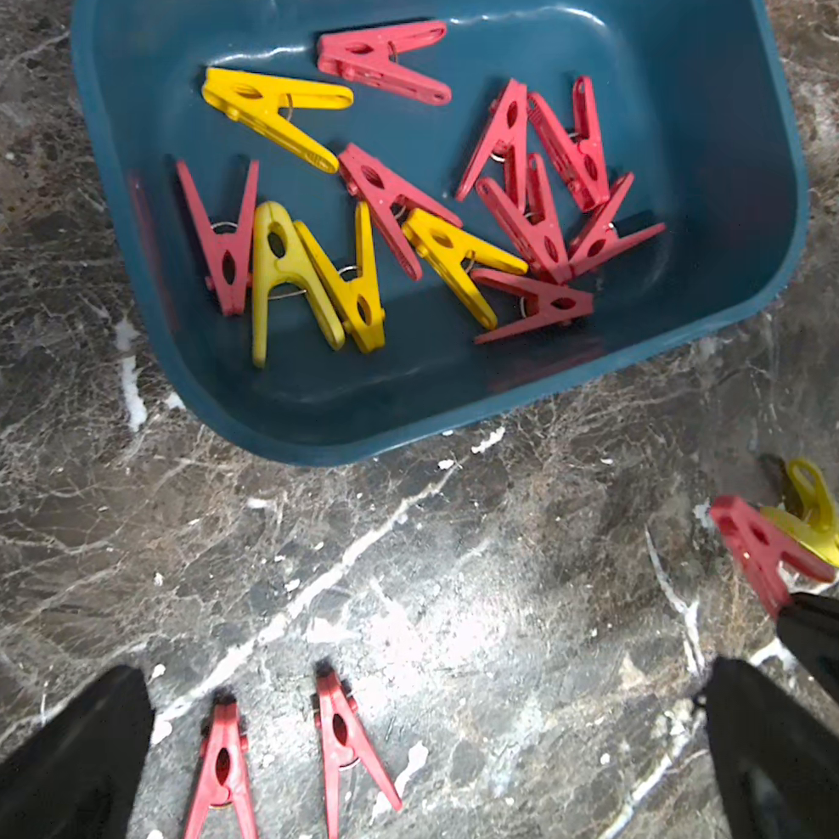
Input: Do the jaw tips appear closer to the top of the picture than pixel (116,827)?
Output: Yes
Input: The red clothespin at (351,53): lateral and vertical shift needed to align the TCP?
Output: Left: 1.1 in, up: 3.5 in
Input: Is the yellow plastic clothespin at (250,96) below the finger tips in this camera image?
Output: No
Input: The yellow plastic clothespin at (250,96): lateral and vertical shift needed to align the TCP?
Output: Left: 2.6 in, up: 2.9 in
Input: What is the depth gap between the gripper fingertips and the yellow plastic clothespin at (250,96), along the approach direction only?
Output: 7.1 in
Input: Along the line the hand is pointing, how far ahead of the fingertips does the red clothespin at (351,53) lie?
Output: 7.6 in
